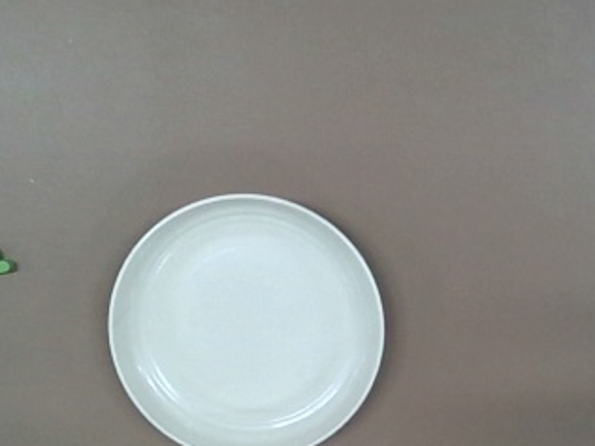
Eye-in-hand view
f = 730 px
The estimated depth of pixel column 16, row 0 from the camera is 537 mm.
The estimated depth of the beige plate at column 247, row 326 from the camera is 543 mm.
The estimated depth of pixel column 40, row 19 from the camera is 537 mm.
